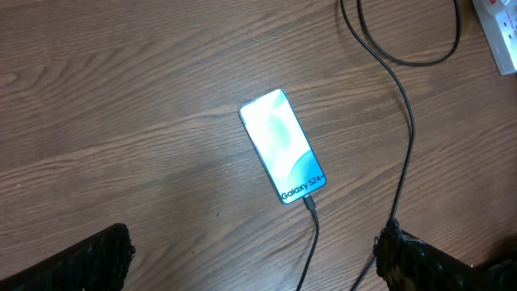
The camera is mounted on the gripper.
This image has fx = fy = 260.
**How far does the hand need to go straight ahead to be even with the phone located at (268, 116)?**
293 mm.

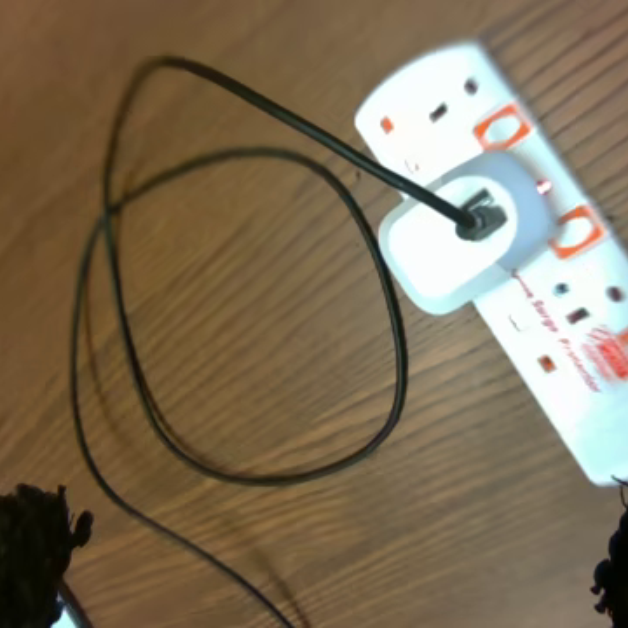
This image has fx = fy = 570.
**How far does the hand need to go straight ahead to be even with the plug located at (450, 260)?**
143 mm.

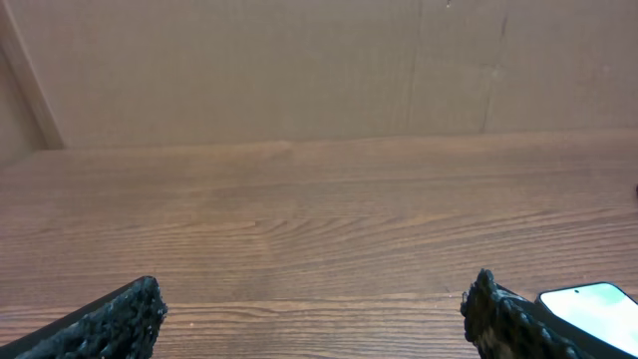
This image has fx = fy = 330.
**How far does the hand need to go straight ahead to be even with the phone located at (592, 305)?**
127 mm.

